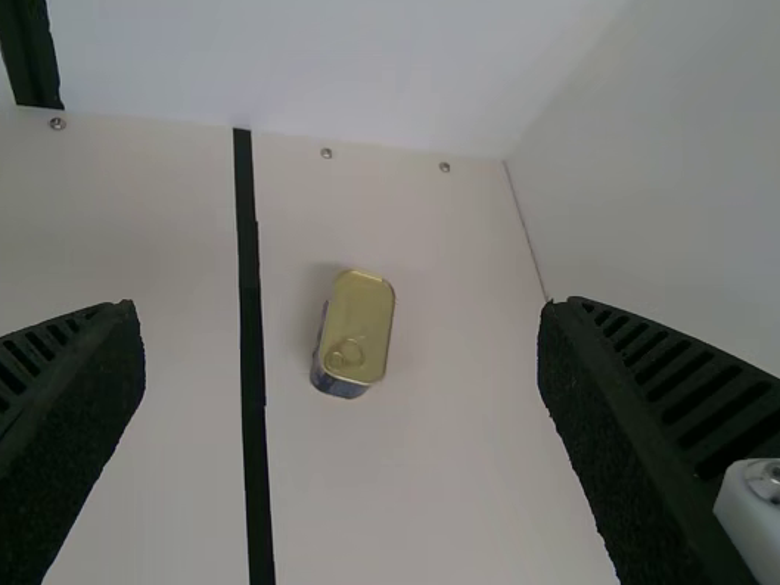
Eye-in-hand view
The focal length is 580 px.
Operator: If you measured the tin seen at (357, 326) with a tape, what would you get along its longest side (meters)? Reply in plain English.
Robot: The real-world length of the tin seen at (357, 326) comes to approximately 0.107 m.
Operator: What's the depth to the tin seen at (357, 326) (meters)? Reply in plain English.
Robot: The z-distance from the camera to the tin seen at (357, 326) is 0.479 m.
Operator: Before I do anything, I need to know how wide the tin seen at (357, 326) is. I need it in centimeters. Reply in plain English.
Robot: A gripper closing on the tin seen at (357, 326) needs an opening of about 5.8 cm.
